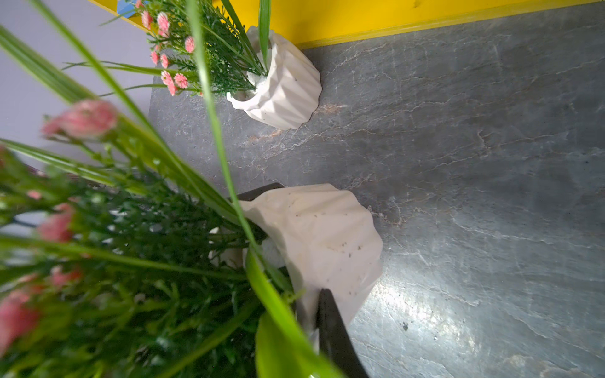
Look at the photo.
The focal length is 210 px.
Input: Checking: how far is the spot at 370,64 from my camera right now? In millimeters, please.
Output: 231 mm
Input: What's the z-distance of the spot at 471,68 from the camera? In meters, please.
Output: 0.181 m
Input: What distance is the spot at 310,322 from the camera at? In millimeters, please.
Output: 84 mm
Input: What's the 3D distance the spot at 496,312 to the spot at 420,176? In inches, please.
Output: 4.5 in
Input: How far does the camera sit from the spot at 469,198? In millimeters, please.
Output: 178 mm
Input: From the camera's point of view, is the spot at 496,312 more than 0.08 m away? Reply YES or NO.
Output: YES
